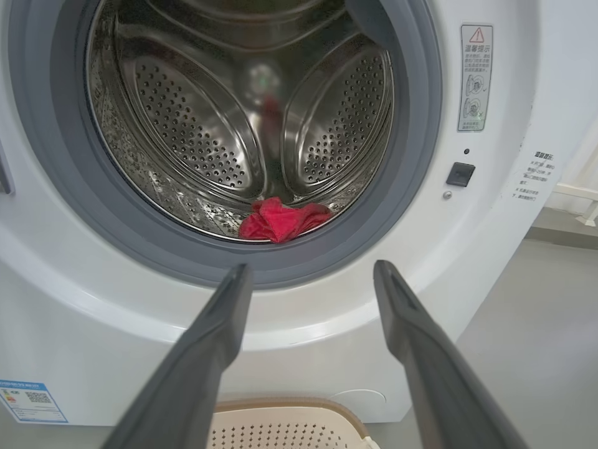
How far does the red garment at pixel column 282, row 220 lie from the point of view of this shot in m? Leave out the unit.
0.361
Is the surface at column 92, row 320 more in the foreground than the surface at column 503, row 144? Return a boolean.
false
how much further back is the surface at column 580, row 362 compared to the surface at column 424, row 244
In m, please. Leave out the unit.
0.365
